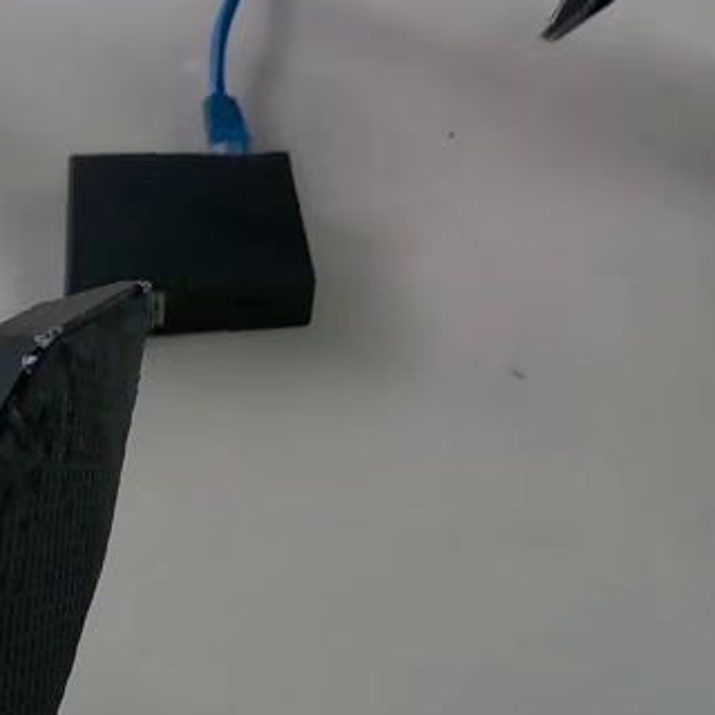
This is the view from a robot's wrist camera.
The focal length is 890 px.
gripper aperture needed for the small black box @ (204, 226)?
5.4 cm.
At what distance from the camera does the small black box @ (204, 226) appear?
20.5 cm.
